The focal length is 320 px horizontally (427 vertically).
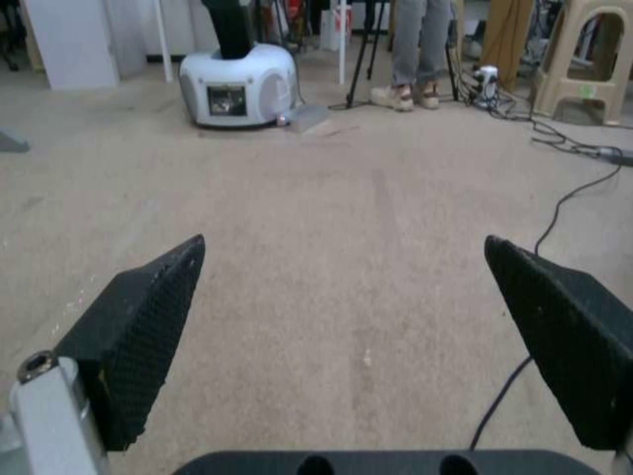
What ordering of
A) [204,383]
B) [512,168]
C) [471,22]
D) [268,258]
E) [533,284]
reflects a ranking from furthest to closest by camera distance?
[471,22]
[512,168]
[268,258]
[204,383]
[533,284]

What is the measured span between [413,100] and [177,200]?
1.287m

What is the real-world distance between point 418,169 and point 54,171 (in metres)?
1.233

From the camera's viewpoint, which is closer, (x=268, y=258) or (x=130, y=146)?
(x=268, y=258)

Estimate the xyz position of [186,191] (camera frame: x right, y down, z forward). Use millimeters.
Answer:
(-406, -97, 1002)

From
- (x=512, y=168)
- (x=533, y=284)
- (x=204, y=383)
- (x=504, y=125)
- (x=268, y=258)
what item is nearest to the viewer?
(x=533, y=284)

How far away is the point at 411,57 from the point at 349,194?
0.854 m

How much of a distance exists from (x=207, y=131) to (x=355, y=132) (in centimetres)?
62.4

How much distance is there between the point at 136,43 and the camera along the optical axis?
2.123m

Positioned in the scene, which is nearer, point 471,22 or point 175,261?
point 175,261

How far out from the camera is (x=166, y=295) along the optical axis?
0.098 metres

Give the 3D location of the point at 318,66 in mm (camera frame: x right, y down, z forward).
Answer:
(2, -911, 2366)

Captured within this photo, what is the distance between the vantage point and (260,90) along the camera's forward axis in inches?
52.83

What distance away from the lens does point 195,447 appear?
46.4 centimetres

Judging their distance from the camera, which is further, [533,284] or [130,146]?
[130,146]

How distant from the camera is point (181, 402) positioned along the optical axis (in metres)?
0.512

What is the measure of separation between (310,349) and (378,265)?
0.844 ft

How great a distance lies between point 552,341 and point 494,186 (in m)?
1.115

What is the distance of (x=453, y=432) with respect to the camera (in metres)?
0.494

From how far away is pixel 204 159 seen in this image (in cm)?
116.8

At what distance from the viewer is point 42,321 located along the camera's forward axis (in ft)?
2.005

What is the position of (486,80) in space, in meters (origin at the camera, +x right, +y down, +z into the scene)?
(0.886, -0.604, 1.709)

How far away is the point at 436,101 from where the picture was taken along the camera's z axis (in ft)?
5.496
